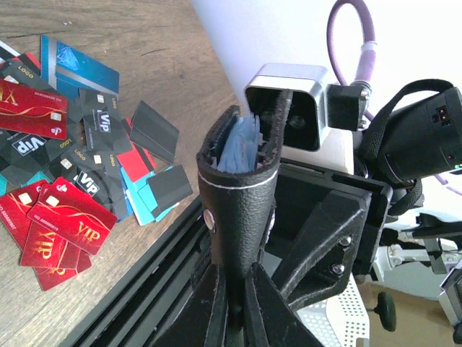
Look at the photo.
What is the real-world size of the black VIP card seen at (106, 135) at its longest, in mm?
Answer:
85 mm
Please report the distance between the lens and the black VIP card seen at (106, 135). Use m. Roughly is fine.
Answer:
0.38 m
